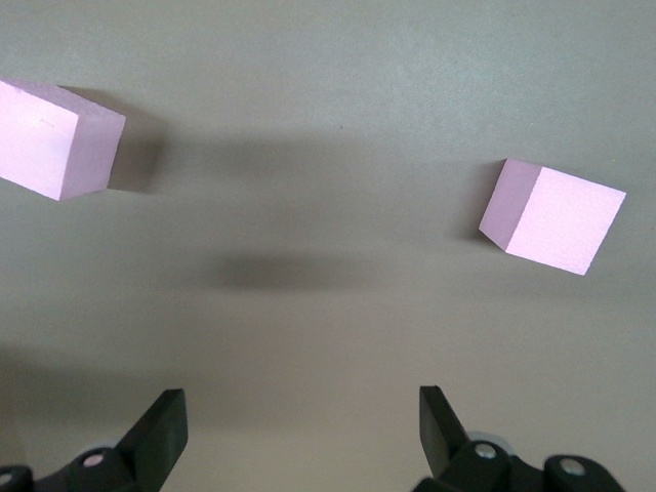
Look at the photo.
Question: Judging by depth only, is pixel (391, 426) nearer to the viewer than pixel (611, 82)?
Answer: no

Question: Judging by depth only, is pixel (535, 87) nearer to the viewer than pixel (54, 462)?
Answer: yes

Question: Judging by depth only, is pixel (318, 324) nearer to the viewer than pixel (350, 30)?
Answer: no

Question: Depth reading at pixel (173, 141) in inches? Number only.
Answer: 12.3

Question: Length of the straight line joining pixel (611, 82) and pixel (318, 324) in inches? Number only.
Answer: 11.5

